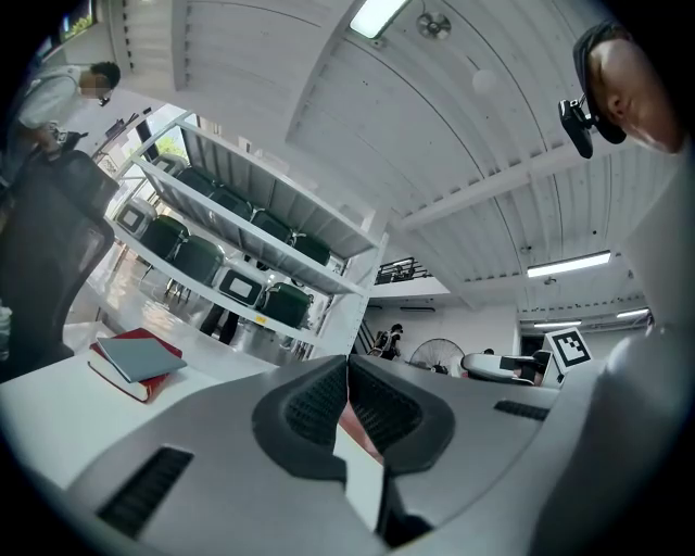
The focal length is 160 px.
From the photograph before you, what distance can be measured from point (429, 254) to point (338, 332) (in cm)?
218.9

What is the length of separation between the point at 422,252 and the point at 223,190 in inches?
109.99

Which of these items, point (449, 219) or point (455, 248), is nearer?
point (449, 219)

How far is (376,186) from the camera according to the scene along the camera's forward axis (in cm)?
213.8

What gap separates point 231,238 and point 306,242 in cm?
69.9

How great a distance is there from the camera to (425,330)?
16.005 feet

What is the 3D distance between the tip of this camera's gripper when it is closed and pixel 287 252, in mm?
980

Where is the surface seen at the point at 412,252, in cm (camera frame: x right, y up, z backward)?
(108.4, 39.8, -275.6)

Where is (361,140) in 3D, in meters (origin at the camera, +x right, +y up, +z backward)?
(0.130, 1.566, -1.599)

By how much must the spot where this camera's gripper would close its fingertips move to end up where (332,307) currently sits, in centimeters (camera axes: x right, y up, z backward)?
(-17.9, -27.6, -152.7)

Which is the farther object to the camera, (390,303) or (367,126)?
(390,303)

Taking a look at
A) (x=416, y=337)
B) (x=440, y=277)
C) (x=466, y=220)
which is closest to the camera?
(x=466, y=220)

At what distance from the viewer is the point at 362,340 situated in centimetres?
551.3

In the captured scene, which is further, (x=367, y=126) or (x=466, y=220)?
(x=466, y=220)

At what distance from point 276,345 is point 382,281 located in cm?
446.6

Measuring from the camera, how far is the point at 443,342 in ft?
6.54

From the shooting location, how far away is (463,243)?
242.2cm

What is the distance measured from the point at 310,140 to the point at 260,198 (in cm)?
116.1

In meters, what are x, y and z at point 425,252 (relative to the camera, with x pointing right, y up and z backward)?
(1.317, 0.400, -2.725)

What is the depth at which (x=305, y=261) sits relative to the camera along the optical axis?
1.04 metres

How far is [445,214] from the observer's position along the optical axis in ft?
6.19

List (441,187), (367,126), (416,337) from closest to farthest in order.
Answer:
(367,126), (441,187), (416,337)

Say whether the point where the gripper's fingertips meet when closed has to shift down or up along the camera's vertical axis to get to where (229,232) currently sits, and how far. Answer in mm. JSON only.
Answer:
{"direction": "up", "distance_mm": 389}

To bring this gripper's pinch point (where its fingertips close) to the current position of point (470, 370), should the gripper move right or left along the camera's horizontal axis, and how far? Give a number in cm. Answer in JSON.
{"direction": "right", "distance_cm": 16.4}

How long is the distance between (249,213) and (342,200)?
1.46 metres

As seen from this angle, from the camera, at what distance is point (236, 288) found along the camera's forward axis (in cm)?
91.1

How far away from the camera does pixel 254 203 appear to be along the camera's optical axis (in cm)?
143.8
